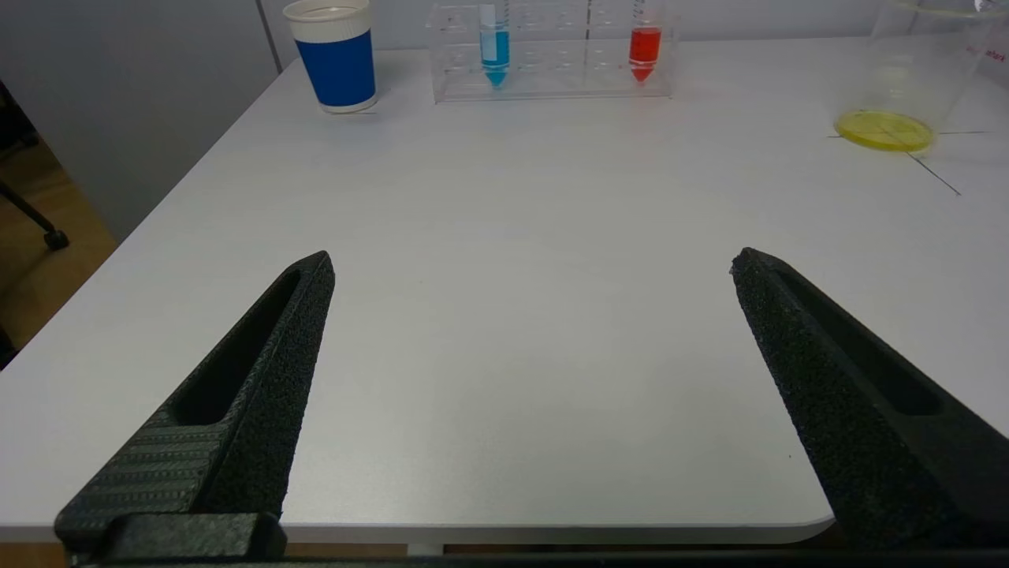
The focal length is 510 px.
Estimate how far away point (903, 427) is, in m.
0.070
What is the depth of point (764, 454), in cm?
22.6
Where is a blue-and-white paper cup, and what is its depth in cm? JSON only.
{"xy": [327, 52], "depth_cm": 46.7}
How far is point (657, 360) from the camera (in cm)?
26.8
